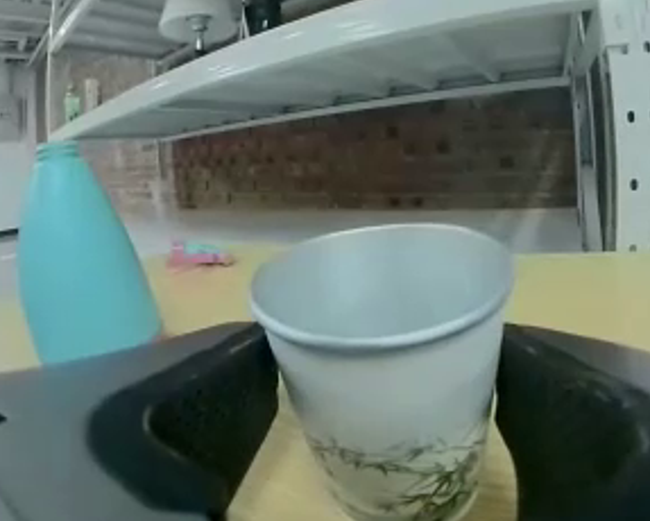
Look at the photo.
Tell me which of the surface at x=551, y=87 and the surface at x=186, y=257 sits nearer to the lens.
the surface at x=186, y=257

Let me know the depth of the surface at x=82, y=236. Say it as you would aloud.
eighteen centimetres

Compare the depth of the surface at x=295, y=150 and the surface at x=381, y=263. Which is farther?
the surface at x=295, y=150

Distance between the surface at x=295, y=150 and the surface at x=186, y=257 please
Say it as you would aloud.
ninety-five centimetres

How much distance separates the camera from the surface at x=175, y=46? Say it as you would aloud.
one hundred forty-two centimetres

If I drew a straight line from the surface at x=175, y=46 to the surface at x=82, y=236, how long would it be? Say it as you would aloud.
one hundred seventy-one centimetres

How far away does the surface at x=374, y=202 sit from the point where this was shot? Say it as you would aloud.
one hundred fourteen centimetres

